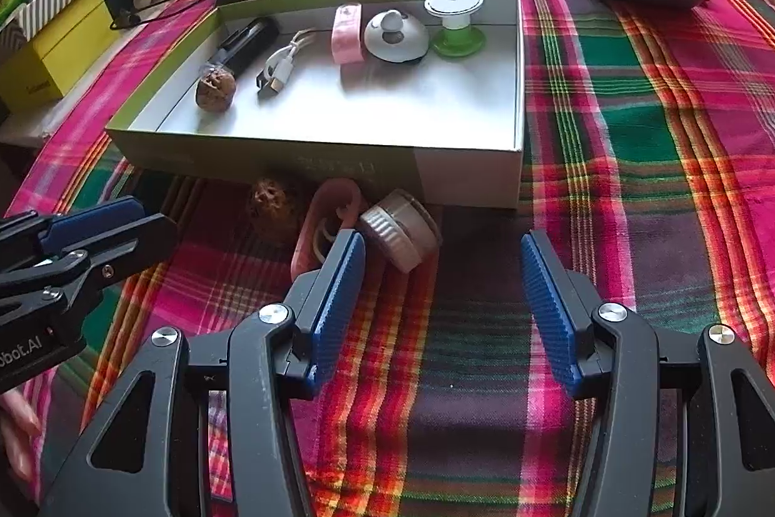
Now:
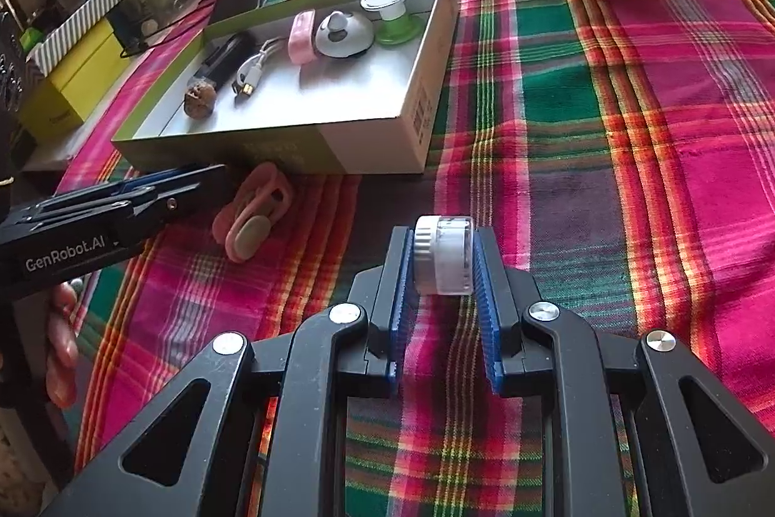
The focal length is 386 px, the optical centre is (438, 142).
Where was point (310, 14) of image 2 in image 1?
[356, 8]
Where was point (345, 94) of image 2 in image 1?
[408, 106]
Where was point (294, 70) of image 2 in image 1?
[333, 70]
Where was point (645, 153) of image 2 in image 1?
[721, 199]
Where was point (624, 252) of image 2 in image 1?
[713, 293]
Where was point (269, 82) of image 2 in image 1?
[301, 80]
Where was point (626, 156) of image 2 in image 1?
[706, 201]
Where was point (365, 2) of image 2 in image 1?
[429, 6]
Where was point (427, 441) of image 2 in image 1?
[550, 490]
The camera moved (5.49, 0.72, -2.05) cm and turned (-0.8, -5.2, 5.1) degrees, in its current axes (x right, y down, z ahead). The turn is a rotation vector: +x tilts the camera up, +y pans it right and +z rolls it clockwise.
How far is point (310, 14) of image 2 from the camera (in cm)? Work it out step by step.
Same point in image 1: (356, 8)
Lens distortion: too large to triangulate
Depth by eye ≈ 26.5 cm
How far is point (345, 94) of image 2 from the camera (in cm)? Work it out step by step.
Same point in image 1: (408, 106)
Lens distortion: small
Without the rotation = (408, 106) rotated by (0.8, 5.2, -5.1) degrees = (440, 102)
Shift in x = 440 - 345 = 95 px
Pixels from centre = 440 - 438 = 2 px
Depth = (focal length × move right - pixels from centre × move ahead) / shift = (386 × 5.49 - 2 × (-2.05)) / 95 = (2119.14 - (-4.1)) / 95 = 2123.24 / 95 = 22.3 cm
